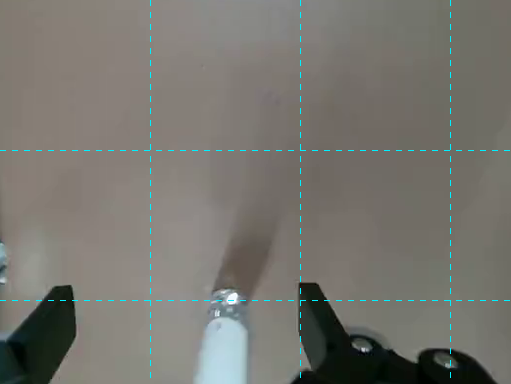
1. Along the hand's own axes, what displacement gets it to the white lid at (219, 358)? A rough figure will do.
Right: 18 millimeters, then down: 224 millimeters, then forward: 271 millimeters
